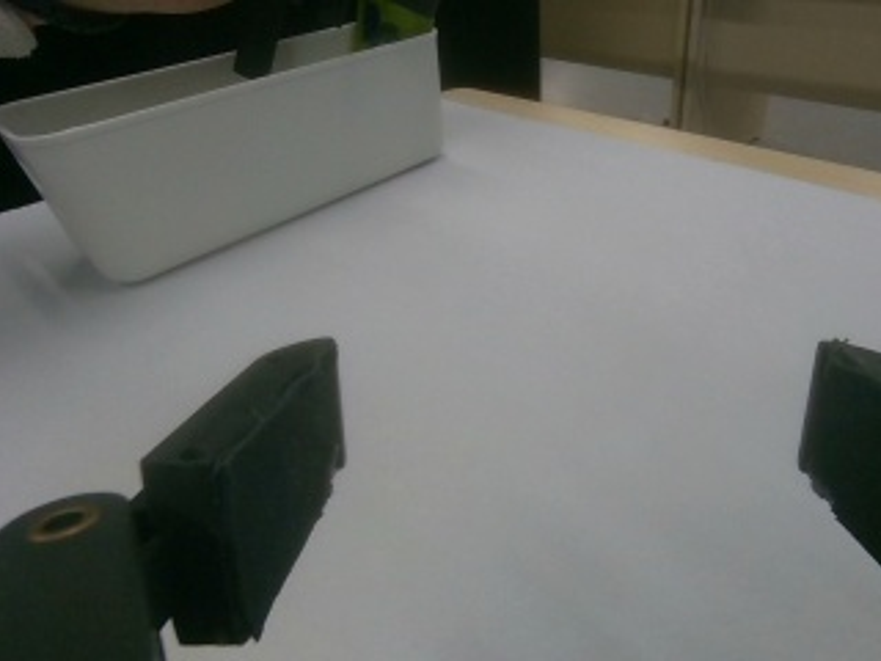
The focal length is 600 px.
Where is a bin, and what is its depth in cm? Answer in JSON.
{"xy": [235, 152], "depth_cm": 36.6}
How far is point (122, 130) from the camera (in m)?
0.319
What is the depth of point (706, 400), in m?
0.257
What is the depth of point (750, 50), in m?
1.608
